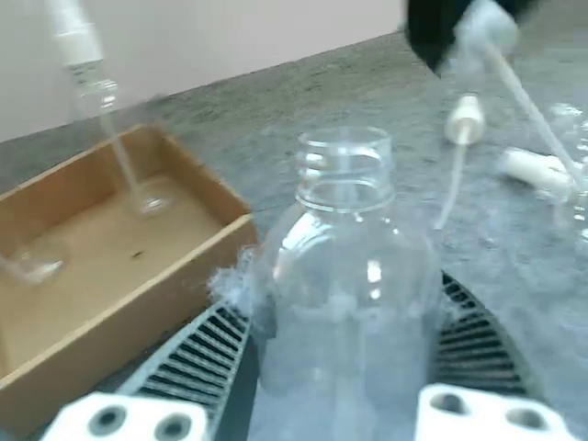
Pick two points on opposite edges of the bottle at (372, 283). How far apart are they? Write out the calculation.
Actual size ≈ 4.8 cm
Opposite edges: (256, 285), (440, 282)
Size in the image = sqrt((440 - 256)^2 + (285 - 282)^2) = 184 px
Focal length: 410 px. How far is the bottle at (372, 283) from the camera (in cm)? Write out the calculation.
Depth = focal length * actual size / size in the image = 410 * 4.8 / 184 = 10.7 cm
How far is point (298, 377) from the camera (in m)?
0.108
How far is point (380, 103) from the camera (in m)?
0.349
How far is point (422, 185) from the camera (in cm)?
27.6
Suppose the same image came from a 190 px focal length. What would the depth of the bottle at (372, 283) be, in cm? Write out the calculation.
Depth = focal length * actual size / size in the image = 190 * 4.8 / 184 = 5.0 cm
